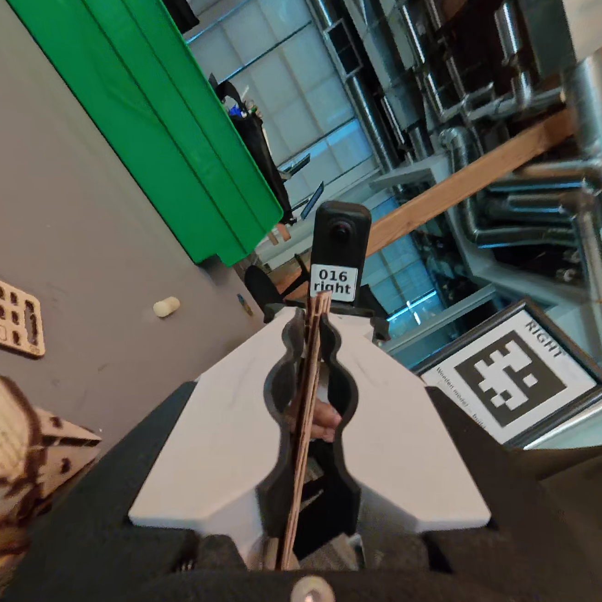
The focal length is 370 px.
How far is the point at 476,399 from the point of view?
0.716 meters

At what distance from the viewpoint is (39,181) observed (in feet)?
0.699

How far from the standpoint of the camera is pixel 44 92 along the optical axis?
29.2 cm

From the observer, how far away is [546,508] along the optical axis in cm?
6.1

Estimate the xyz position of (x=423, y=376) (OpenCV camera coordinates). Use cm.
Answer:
(26.4, 16.8, 76.9)

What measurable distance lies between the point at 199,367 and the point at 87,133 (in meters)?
0.214

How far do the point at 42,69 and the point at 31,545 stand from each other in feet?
1.182

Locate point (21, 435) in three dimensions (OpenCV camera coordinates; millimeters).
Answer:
(-53, 26, 70)

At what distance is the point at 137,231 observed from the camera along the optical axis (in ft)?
0.961

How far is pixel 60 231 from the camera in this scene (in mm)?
201

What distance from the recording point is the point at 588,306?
9.301ft

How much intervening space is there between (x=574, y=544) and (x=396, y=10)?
5.049 metres

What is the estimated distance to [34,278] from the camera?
0.161m

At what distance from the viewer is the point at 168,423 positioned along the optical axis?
0.082 metres

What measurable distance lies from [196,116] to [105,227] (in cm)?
14.9

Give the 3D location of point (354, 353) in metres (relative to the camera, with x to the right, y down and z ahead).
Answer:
(0.016, 0.016, 0.105)

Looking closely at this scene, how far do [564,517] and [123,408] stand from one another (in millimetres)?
310
